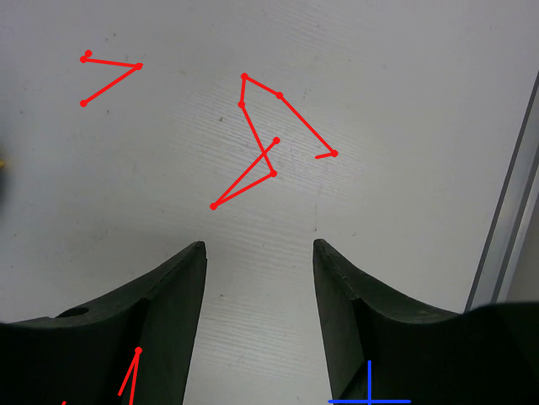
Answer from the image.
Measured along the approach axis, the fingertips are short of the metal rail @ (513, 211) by 0.132 m.
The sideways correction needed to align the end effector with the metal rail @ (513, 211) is 0.258 m to the right.
